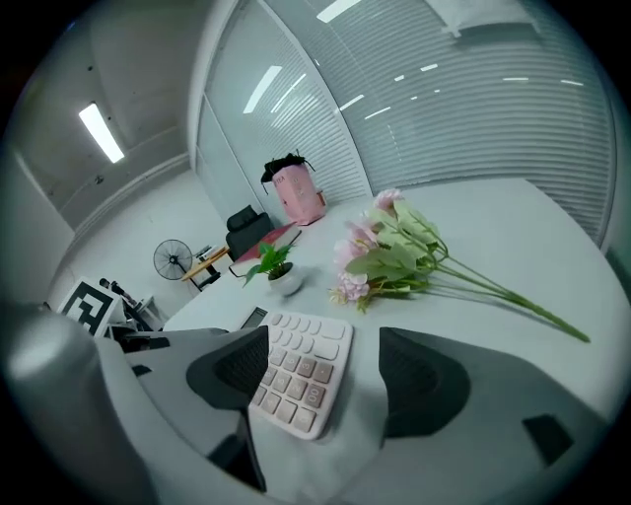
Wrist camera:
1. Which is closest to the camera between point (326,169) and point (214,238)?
Point (326,169)
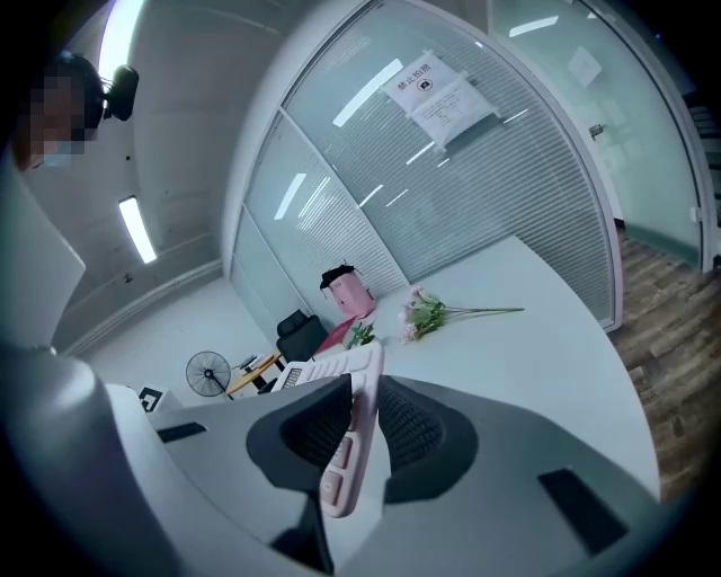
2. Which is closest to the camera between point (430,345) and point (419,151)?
Point (430,345)
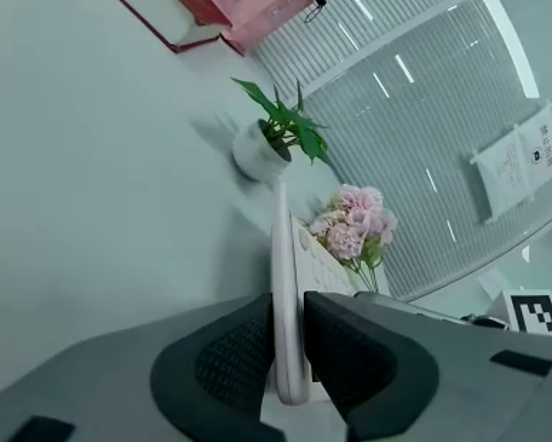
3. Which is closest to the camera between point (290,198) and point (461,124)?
Point (290,198)
